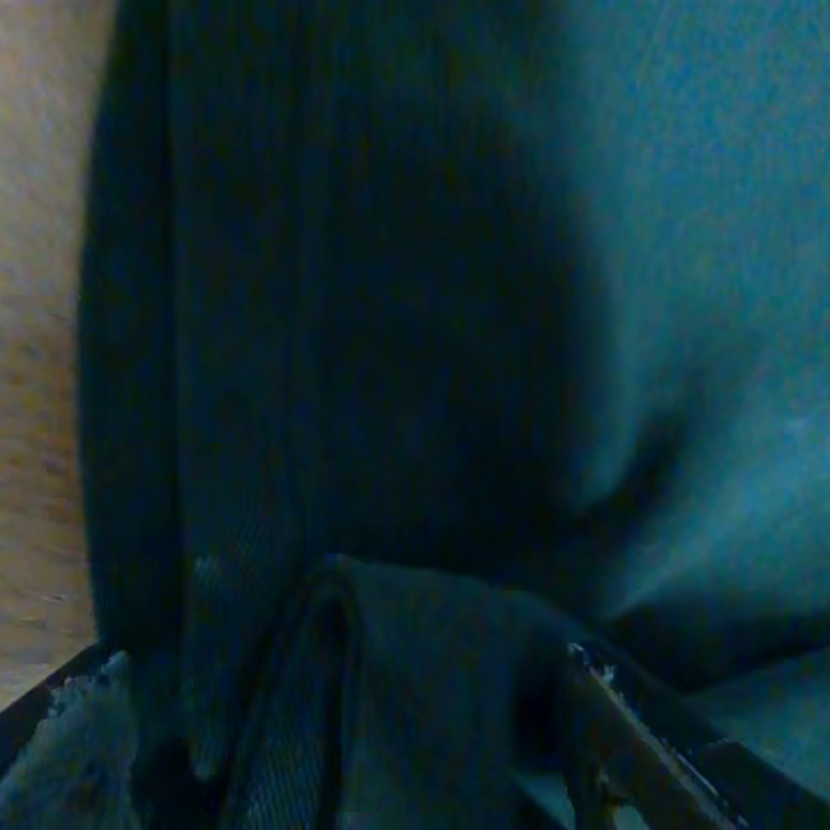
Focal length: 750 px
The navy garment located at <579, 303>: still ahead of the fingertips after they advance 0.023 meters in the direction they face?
yes

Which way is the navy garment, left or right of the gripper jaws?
My answer: right.

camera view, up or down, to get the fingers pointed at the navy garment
Up, as the camera sees it.

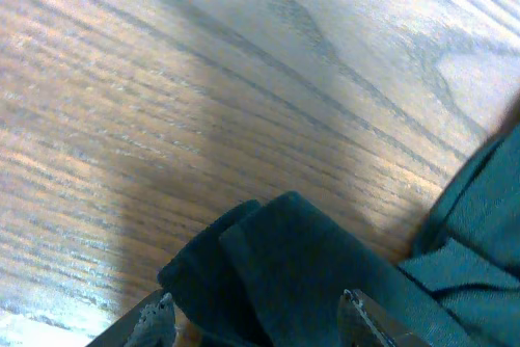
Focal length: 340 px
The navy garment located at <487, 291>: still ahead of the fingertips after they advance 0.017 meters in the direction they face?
yes

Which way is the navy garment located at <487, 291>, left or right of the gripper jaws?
My answer: right.

